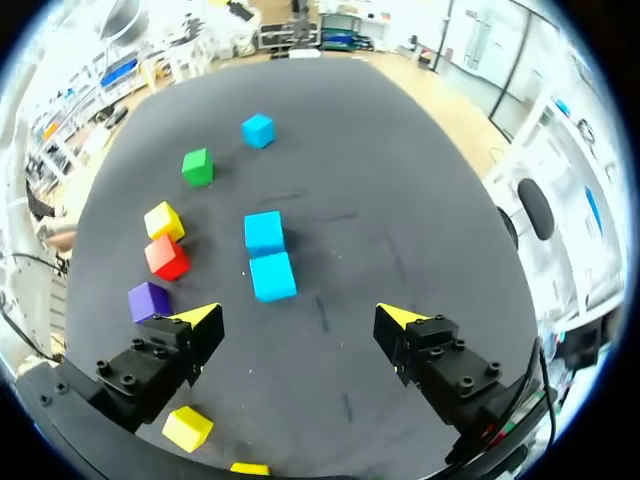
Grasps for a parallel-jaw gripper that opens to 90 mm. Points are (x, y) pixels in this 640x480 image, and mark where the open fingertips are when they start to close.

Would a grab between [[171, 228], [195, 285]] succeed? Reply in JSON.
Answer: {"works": false, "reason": "blocked"}

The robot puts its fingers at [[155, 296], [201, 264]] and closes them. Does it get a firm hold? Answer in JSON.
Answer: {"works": false, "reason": "blocked"}

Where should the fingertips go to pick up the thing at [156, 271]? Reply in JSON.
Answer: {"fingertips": [[150, 277], [196, 245]]}

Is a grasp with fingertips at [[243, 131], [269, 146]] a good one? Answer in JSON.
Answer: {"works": true}

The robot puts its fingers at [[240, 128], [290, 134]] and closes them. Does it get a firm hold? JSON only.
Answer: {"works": true}

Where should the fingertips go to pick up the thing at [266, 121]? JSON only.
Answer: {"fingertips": [[233, 140], [286, 136]]}

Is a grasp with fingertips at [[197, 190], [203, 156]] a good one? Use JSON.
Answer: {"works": true}

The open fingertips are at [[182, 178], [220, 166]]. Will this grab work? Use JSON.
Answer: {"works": true}

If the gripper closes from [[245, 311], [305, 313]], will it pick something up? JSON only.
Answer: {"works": false, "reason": "slips"}

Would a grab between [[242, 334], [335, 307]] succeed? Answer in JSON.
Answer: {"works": false, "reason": "misses"}

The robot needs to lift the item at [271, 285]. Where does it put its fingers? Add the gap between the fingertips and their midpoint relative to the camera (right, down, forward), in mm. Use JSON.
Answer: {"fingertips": [[245, 287], [305, 274]], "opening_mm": 52, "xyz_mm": [-26, 40, 172]}

